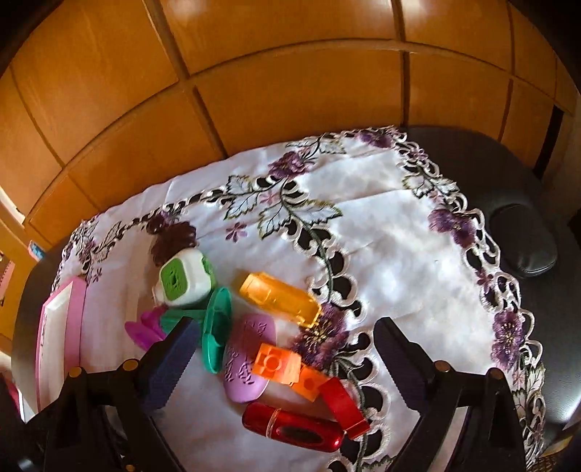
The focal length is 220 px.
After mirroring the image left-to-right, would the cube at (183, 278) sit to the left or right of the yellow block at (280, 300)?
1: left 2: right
2: right
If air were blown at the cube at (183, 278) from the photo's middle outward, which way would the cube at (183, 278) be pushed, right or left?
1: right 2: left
2: left
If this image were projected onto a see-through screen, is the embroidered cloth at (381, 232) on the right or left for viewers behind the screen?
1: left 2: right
1: left
